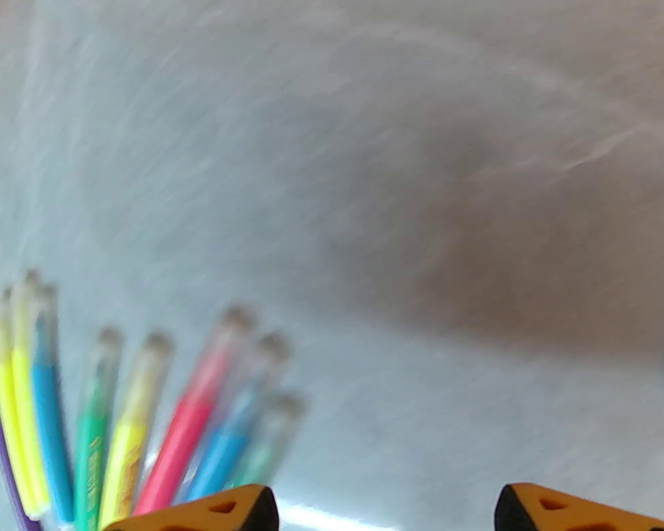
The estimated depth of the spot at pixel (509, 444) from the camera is 17 centimetres.
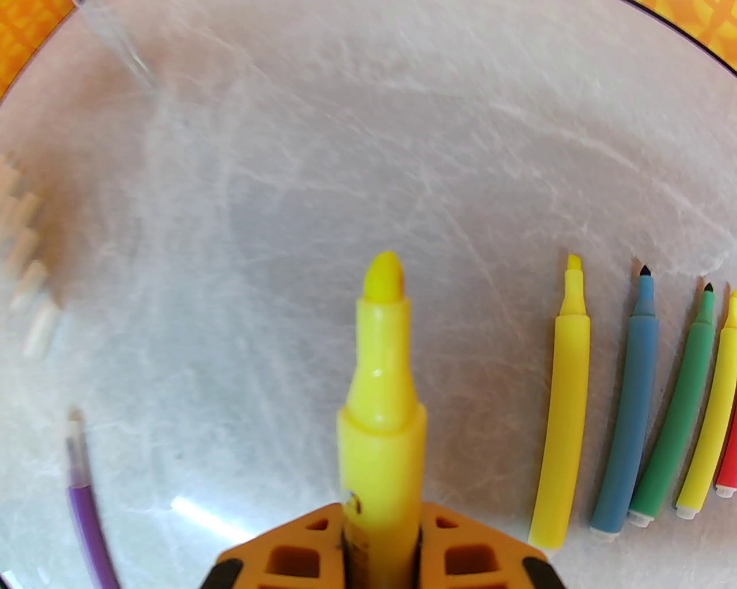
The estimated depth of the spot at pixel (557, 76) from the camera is 17 centimetres.
